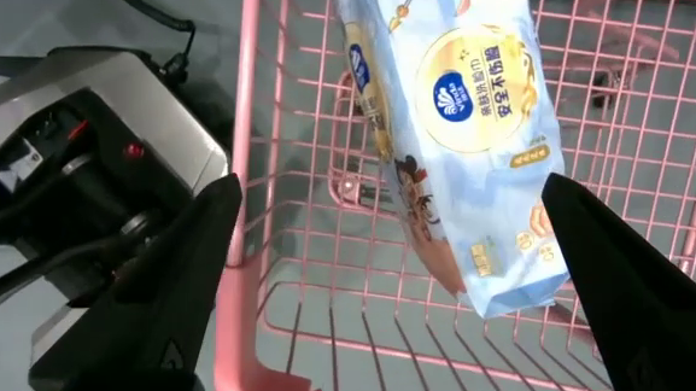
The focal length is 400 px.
depth at the spot at column 106, row 209: 76.1 cm
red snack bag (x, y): Can't see any red snack bag
the spot at column 443, row 27 range from camera: 20.7 cm
can see the pale blue soft pack: Yep
